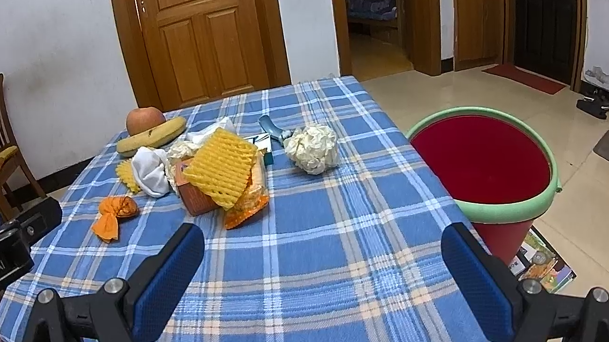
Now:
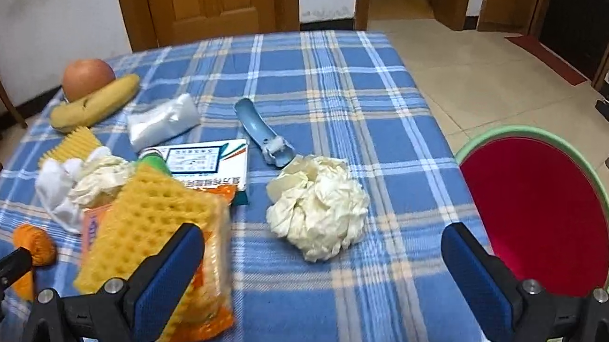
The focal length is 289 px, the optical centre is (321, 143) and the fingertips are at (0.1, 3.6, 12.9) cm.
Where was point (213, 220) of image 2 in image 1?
[256, 158]
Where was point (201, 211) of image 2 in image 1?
[251, 150]
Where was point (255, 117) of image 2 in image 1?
[272, 126]
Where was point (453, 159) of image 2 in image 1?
[396, 128]
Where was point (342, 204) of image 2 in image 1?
[321, 135]
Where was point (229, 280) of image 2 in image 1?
[266, 189]
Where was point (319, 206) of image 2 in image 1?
[310, 137]
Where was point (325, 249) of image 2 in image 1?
[316, 159]
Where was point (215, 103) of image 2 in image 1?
[244, 126]
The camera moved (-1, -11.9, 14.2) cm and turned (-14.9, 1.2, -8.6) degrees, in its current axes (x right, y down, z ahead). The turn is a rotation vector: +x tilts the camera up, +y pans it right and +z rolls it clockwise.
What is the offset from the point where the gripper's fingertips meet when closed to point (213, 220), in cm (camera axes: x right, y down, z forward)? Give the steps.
In image 1: (256, 158)
Lens distortion: small
Without the rotation = (256, 158) rotated by (14.9, -1.2, 8.6) degrees = (252, 71)
Shift in y = 71 − 220 = -149 px
Pixels from centre = 71 − 143 = -72 px
Depth = (focal length × move down − pixels from centre × move ahead) / shift = (289 × (-11.9) − (-72) × 14.2) / (-149) = (-3439.1 − (-1022.4)) / (-149) = -2416.7 / (-149) = 16.2 cm
Right of the camera ≈ -6.5 cm
Down from the camera ≈ 4.7 cm
Offset = (right, down, depth) − fingertips = (-6.5, 4.7, 16.2) − (0.1, 3.6, 12.9) = (-6.6, 1.1, 3.3) cm
If I closed now, would that point be between the fingertips? no
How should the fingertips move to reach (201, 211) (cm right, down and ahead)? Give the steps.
In image 1: (251, 150)
Lens distortion: small
Without the rotation = (251, 150) rotated by (14.9, -1.2, 8.6) degrees = (248, 62)
Shift in y = 62 − 211 = -149 px
Pixels from centre = 62 − 143 = -81 px
Depth = (focal length × move down − pixels from centre × move ahead) / shift = (289 × (-11.9) − (-81) × 14.2) / (-149) = (-3439.1 − (-1150.2)) / (-149) = -2288.9 / (-149) = 15.4 cm
Right of the camera ≈ -6.9 cm
Down from the camera ≈ 4.0 cm
Offset = (right, down, depth) − fingertips = (-6.9, 4.0, 15.4) − (0.1, 3.6, 12.9) = (-7.0, 0.4, 2.5) cm
If I closed now, would that point be between the fingertips? no
